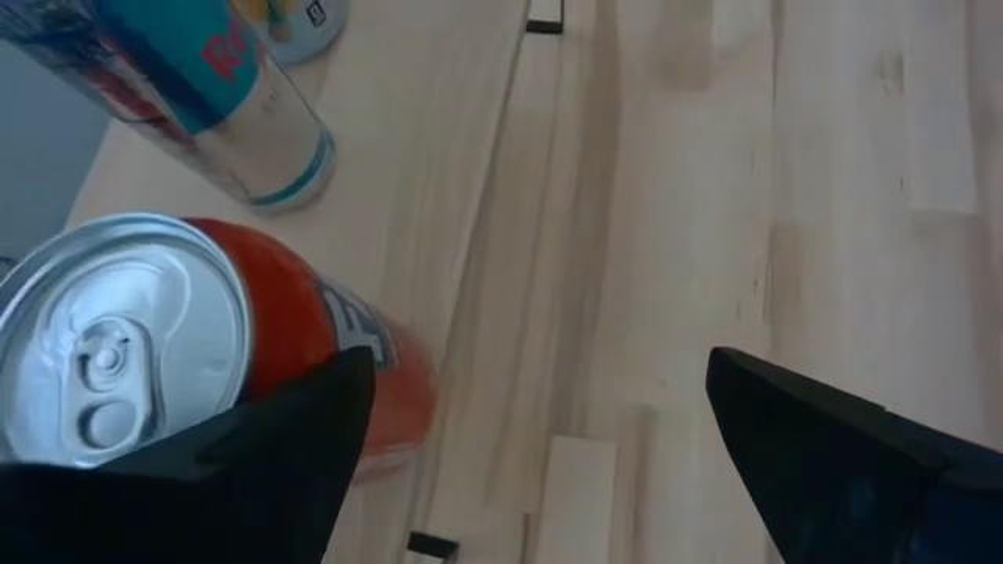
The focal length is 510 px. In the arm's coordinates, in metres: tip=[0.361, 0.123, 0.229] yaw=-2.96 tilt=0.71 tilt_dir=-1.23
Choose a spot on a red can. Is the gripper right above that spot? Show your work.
Red can: pixel (141, 328)
Going straight down, the gripper lands at: (572, 439)
Offset right in the image ≈ -0.072 m
Offset up in the image ≈ 0.005 m
Image right, in the arm's axes = (cos(yaw), sin(yaw)) = (cos(-2.96), sin(-2.96)) = (-0.984, -0.181)
Image up, in the arm's axes = (-sin(yaw), cos(yaw)) = (0.181, -0.984)
Move = offset right × image right + offset up × image up = -0.072 × (-0.984, -0.181) + 0.005 × (0.181, -0.984) = (0.072, 0.008) m
Target = tip + move = (0.361, 0.123) + (0.072, 0.008) = (0.433, 0.131) m
Distance to move = √(0.072² + 0.008²) = 0.072 m
Lined up (within 0.02 m)? 0.072 ≥ 0.02, so no
